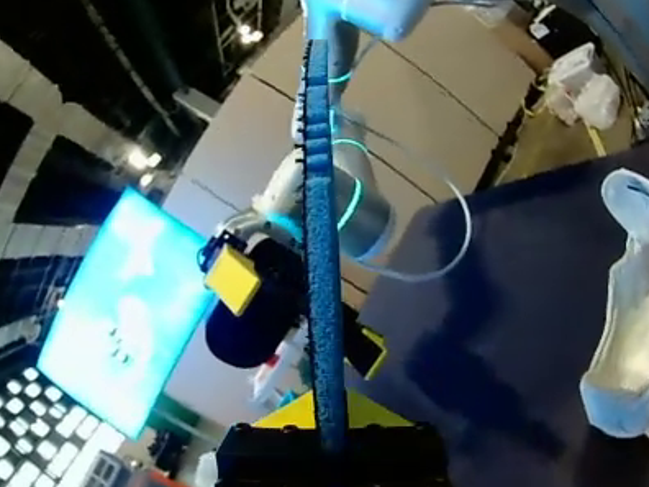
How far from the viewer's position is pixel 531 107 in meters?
2.388

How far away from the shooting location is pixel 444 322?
620mm

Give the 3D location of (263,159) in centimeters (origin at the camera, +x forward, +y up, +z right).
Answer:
(221.1, 54.9, -40.5)

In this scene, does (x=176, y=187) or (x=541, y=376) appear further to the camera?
(x=176, y=187)

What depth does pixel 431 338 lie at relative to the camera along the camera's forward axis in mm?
624

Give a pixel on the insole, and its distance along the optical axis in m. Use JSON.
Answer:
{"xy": [323, 266], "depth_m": 0.080}

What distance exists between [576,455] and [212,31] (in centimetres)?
689.0

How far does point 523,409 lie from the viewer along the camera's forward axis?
336mm

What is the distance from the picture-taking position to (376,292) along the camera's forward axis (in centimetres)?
103.0

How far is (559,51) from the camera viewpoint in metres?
1.850

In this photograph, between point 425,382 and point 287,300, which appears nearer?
point 287,300

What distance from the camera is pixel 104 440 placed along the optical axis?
4906mm

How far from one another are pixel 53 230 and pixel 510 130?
692.8 cm

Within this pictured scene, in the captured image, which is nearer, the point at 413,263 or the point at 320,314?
the point at 320,314

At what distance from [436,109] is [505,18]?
1.076 m

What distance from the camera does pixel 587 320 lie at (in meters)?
0.322

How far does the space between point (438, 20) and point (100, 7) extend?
4.321m

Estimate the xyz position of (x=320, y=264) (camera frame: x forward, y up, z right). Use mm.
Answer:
(80, -5, -1)
